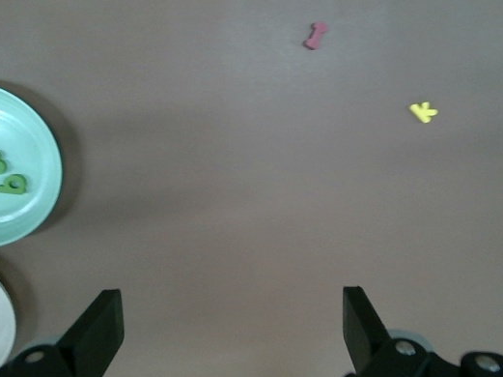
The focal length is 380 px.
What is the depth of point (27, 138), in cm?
44.8
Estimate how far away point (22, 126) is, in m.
0.445
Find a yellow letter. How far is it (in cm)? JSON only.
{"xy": [422, 111], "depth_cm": 50.4}
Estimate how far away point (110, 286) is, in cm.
50.2
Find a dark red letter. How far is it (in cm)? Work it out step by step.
Position in the image: (315, 35)
Endpoints: (309, 48), (321, 22)
Span in pixels = √((321 - 309)² + (48 - 22)²) = 29 px
Physical span ≈ 3.6 cm
Distance = focal length · physical span / span in pixels = 380 · 3.6 / 29 = 47.2 cm
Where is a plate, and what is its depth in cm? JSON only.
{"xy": [7, 116], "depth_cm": 44.2}
